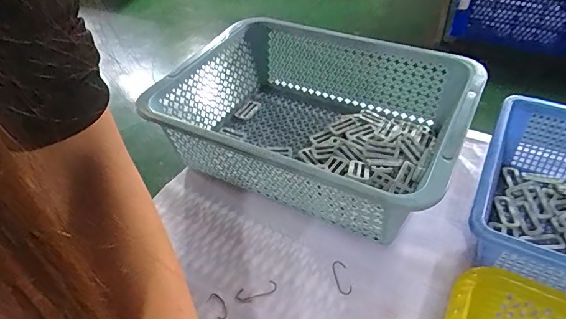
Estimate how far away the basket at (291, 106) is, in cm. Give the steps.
Edges: (147, 88), (443, 196)
Actual size ≈ 44.3 cm
Size in the image = √((443 - 147)² + (196 - 88)²) = 315 px
Focal length ≈ 400 px
Depth = focal length × actual size / size in the image = 400 × 44.3 / 315 = 56.3 cm
